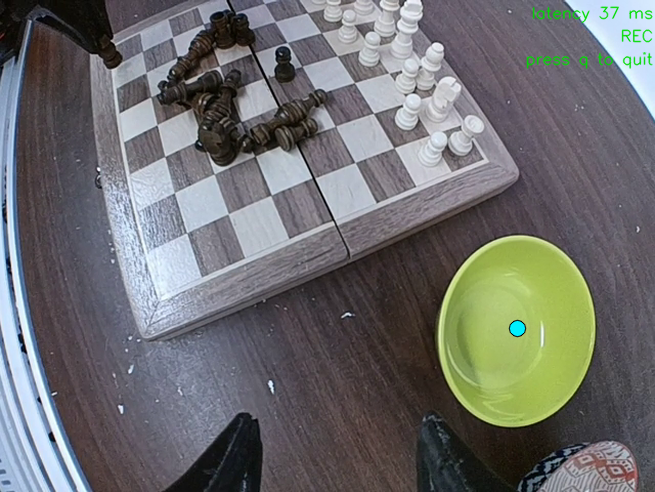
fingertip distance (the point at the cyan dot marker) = 17.4 centimetres
